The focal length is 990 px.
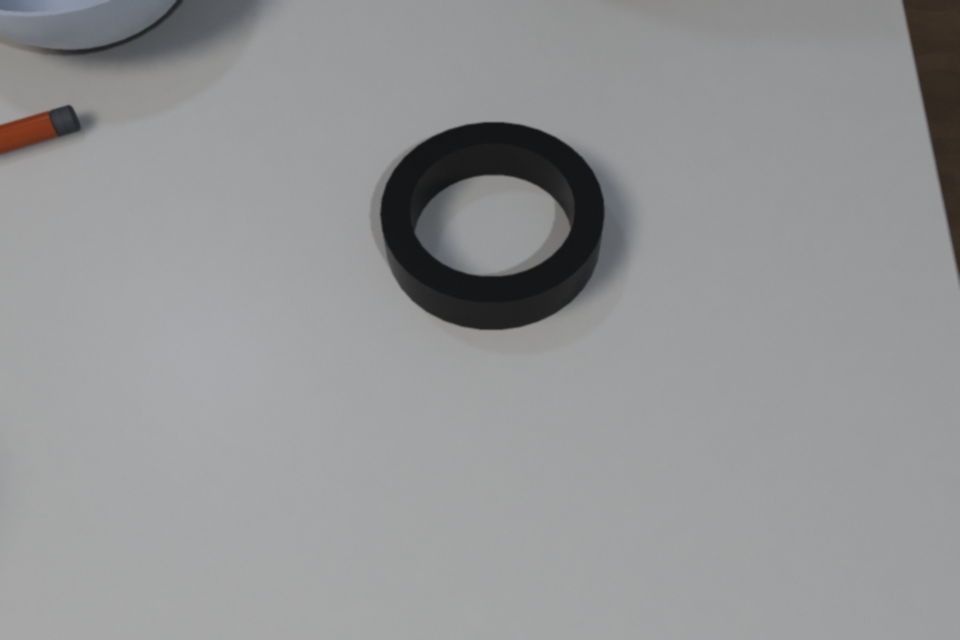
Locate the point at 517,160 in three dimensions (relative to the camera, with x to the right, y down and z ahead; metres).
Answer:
(0.018, -0.078, 0.483)

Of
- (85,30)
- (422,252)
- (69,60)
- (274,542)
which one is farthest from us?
(69,60)

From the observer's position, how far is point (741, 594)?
1.274 ft

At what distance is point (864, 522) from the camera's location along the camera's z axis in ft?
1.319

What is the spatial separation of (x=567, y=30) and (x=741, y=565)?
0.304m

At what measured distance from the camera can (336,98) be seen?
1.723ft

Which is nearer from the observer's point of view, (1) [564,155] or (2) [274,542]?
(2) [274,542]

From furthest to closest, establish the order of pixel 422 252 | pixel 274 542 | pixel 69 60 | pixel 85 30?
pixel 69 60 > pixel 85 30 > pixel 422 252 > pixel 274 542

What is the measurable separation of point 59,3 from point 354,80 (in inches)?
7.11

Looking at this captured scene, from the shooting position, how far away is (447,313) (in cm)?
44.7

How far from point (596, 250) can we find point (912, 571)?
7.32 inches

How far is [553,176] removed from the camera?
47.5 centimetres

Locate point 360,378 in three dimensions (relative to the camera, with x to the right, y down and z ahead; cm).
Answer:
(-5.3, 2.6, 44.0)

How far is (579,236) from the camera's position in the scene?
17.61 inches

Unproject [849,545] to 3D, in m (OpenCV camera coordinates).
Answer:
(0.148, 0.090, 0.397)

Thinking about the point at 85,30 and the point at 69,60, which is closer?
the point at 85,30

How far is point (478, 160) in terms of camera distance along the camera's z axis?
486 mm

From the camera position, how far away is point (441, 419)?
0.429m

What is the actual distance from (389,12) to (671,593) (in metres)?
0.350

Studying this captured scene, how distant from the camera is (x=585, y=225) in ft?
1.477

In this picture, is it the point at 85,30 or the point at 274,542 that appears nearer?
the point at 274,542

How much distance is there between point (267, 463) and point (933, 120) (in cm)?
147.1

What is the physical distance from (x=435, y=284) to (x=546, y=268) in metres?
0.050
